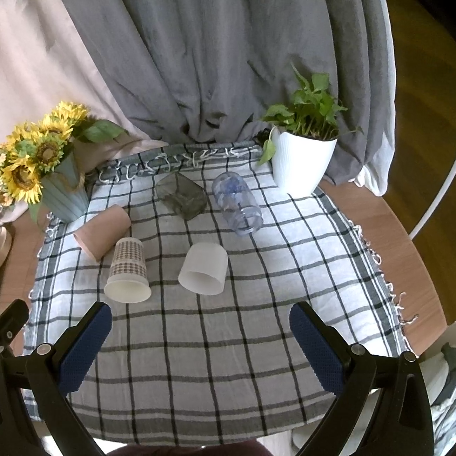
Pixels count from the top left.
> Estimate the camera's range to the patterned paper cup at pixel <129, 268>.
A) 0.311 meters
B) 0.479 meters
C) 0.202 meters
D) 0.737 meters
A)
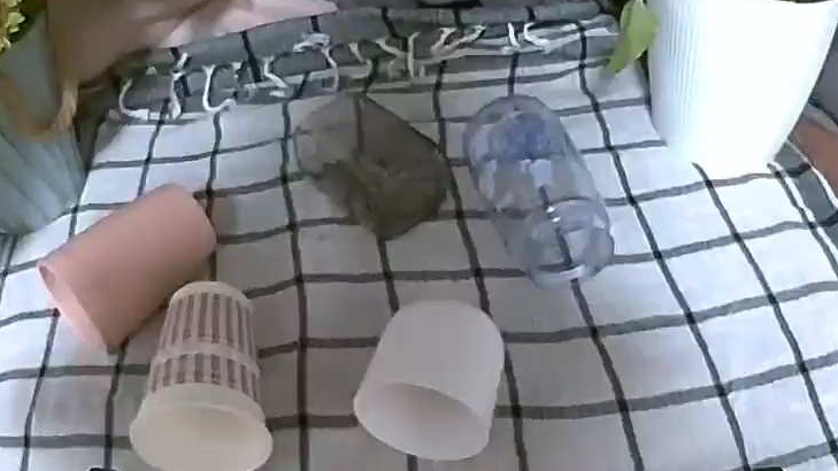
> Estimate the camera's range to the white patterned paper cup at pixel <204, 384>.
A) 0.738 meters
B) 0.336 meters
B)
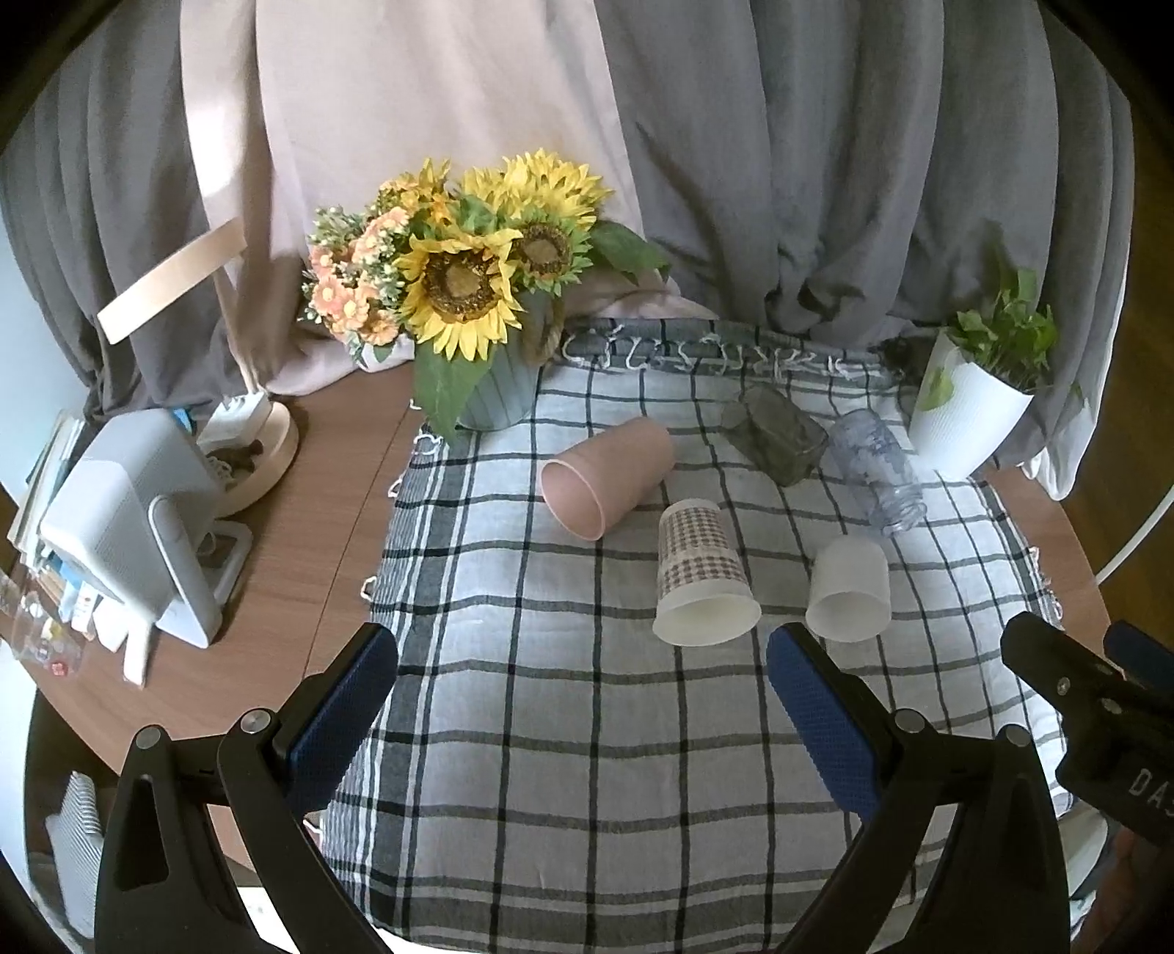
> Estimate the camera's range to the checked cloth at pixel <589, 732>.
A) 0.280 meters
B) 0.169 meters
A)
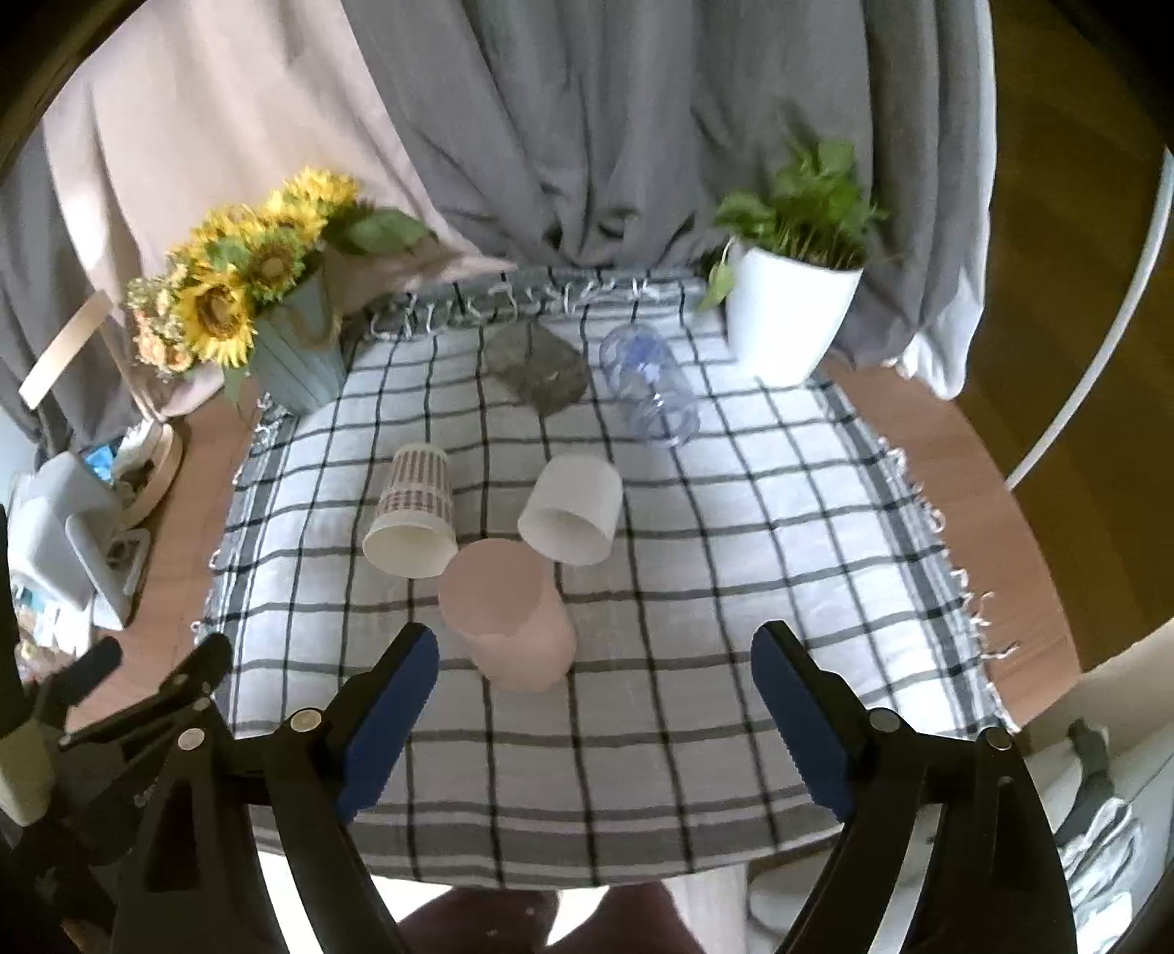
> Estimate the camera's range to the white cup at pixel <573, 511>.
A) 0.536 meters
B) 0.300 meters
B)
